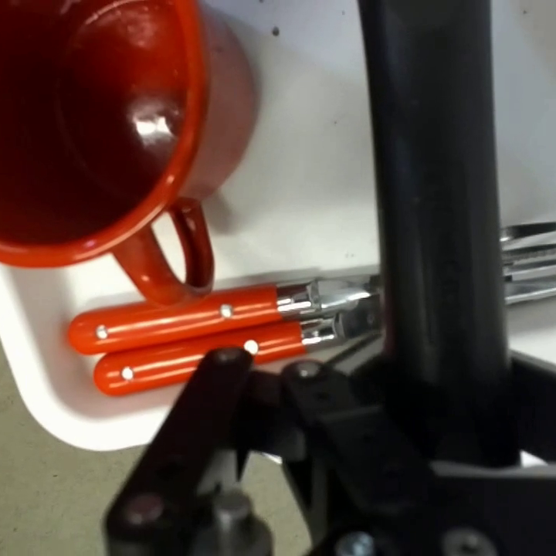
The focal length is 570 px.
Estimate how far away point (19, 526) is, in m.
1.189
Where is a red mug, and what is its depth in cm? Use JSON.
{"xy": [55, 113], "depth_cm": 21.3}
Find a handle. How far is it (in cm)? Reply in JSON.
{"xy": [141, 325], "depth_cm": 22.1}
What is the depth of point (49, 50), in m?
0.201
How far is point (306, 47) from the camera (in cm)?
20.0
